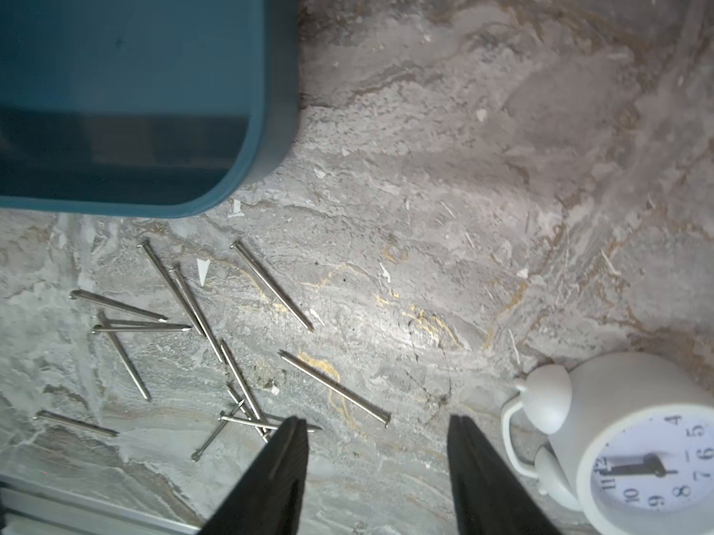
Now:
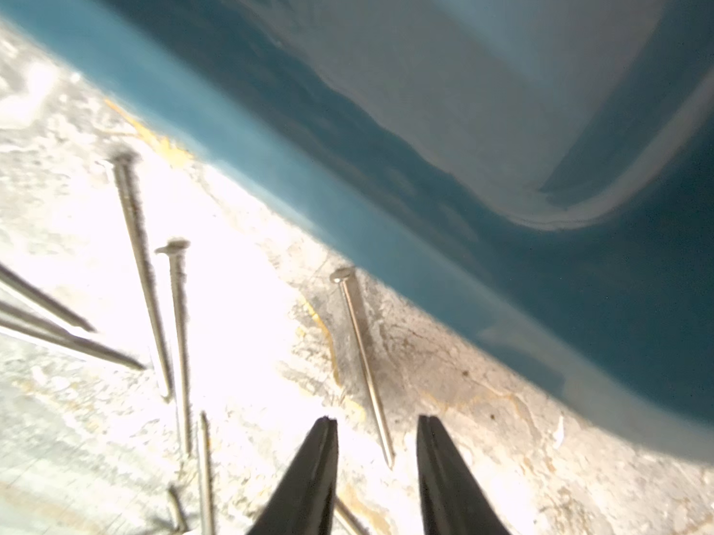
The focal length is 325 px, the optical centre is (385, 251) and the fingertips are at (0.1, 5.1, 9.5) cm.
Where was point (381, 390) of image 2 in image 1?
[285, 291]
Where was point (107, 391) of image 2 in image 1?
[183, 344]
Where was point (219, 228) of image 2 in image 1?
[187, 252]
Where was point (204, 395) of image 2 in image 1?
[217, 329]
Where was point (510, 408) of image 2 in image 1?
[350, 271]
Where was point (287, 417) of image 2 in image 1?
[254, 325]
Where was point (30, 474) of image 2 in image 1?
[176, 398]
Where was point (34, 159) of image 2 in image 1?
[123, 258]
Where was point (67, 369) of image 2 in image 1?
[166, 340]
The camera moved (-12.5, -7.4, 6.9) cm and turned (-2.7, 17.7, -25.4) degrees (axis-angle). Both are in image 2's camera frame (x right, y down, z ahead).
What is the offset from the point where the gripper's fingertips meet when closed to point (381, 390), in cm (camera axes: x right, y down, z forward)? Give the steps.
In image 1: (285, 291)
Lens distortion: small
With the camera's turn undone = (285, 291) rotated by (2.7, -17.7, 25.4) degrees = (157, 202)
Parallax in x = 157 − 381 = -224 px
Pixels from centre = 157 − 385 = -228 px
Depth = (focal length × move right − pixels from centre × move ahead) / parallax = (325 × (-12.5) − (-228) × 6.9) / (-224) = (-4062.5 − (-1573.2)) / (-224) = -2489.3 / (-224) = 11.1 cm
Right of the camera ≈ -0.1 cm
Down from the camera ≈ 4.5 cm
From the fingertips = (right, down, depth) − fingertips = (-0.1, 4.5, 11.1) − (0.1, 5.1, 9.5) = (-0.2, -0.6, 1.6) cm
Would closing now pinch that exact spot? no
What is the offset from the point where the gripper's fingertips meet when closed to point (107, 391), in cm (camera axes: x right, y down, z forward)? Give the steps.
In image 1: (183, 344)
Lens distortion: small
With the camera's turn undone = (183, 344) rotated by (2.7, -17.7, 25.4) degrees = (-18, 203)
Parallax in y = 203 − 391 = -188 px
Pixels from centre = 203 − 251 = -48 px
Depth = (focal length × move down − pixels from centre × move ahead) / parallax = (325 × (-7.4) − (-48) × 6.9) / (-188) = (-2405 − (-331.2)) / (-188) = -2073.8 / (-188) = 11.0 cm
Right of the camera ≈ -9.5 cm
Down from the camera ≈ 4.4 cm
From the fingertips = (right, down, depth) − fingertips = (-9.5, 4.4, 11.0) − (0.1, 5.1, 9.5) = (-9.6, -0.7, 1.5) cm
Would closing now pinch that exact spot? no
